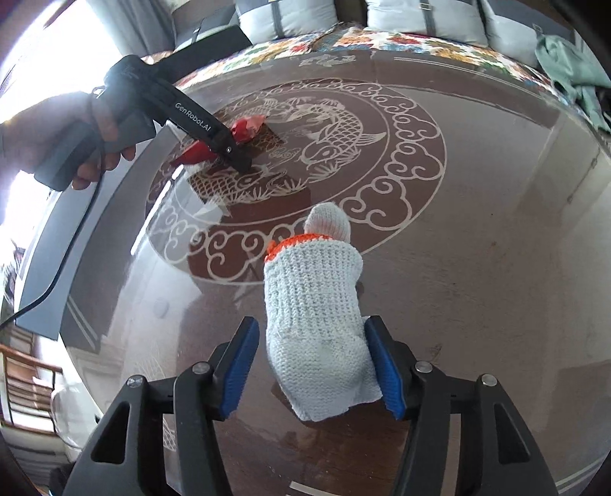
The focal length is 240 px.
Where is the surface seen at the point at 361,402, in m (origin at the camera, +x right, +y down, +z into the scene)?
(0.026, 0.069, 0.099)

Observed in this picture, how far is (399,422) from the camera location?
10.2 cm

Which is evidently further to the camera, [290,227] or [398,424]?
[290,227]

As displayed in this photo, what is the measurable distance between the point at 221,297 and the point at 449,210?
178 millimetres

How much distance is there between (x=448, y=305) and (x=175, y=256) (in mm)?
219

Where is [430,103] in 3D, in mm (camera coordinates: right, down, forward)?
(145, -190, 206)

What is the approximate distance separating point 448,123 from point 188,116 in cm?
25.0

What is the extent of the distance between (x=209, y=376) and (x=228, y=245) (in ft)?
0.405

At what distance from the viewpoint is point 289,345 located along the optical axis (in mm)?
94

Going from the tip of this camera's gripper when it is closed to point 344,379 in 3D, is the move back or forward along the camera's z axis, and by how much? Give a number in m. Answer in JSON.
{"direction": "back", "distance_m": 0.039}

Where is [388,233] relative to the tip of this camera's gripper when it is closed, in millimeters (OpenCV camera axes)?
(52, -56, 22)

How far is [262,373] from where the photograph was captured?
13.2 centimetres

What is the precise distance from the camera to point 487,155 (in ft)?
0.521

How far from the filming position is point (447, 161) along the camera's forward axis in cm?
16.5

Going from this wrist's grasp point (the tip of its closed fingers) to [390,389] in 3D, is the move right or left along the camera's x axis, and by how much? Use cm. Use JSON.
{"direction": "right", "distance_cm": 2.9}

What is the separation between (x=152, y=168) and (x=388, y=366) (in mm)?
397

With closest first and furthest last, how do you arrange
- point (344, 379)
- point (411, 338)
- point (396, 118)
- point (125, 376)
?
point (344, 379) < point (411, 338) < point (125, 376) < point (396, 118)

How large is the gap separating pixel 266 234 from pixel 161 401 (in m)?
0.135

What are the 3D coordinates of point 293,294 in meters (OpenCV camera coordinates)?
(-0.007, 0.015, 0.105)

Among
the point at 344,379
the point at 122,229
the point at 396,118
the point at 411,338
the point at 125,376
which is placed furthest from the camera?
the point at 122,229

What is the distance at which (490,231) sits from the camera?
132 millimetres

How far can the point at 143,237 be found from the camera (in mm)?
219

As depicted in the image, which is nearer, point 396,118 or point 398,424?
point 398,424

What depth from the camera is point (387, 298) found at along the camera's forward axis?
0.439 feet

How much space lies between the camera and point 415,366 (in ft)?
0.242

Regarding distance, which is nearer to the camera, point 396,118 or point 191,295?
point 191,295

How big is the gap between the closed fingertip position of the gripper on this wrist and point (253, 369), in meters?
0.048
